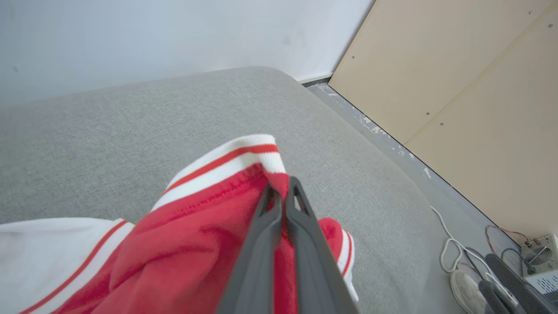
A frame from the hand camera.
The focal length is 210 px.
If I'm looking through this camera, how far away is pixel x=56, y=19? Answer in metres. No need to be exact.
About 0.34 metres from the camera.

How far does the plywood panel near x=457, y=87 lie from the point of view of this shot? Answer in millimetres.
926 millimetres or so.

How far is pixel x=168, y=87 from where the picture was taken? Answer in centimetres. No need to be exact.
Around 32 centimetres.

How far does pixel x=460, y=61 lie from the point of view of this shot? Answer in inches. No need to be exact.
It's 35 inches away.

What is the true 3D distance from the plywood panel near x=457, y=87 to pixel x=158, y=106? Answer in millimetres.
I get 1174 millimetres.

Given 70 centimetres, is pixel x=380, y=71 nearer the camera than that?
no

